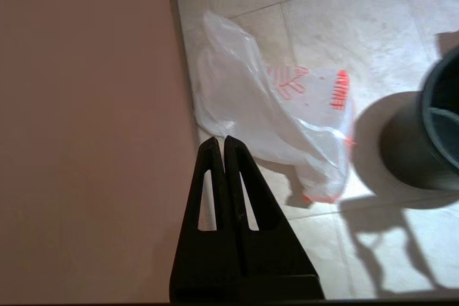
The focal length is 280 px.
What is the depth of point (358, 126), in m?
0.691
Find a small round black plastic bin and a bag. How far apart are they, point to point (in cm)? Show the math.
Small round black plastic bin: at (426, 132), depth ≈ 39.6 cm
Bag: at (281, 106), depth ≈ 54.4 cm
Offset across the image ≈ 17.8 cm
Depth offset = 54.4 - 39.6 = 14.8 cm
Total distance = √(offset across the image² + depth offset²) = √(17.8² + 14.8²) = 23.1 cm
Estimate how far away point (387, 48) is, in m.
0.720
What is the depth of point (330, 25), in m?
0.775
